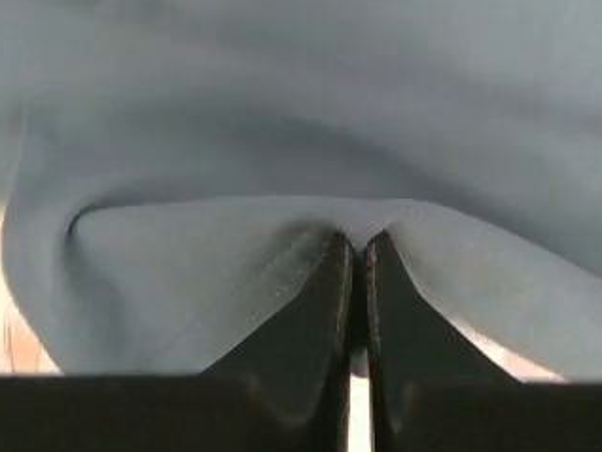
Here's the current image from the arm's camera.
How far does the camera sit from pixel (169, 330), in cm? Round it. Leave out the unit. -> 25
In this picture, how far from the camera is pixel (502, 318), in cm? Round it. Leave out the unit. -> 25
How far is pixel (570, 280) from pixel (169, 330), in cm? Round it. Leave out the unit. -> 14
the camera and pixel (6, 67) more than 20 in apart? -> No
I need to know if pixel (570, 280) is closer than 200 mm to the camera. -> No
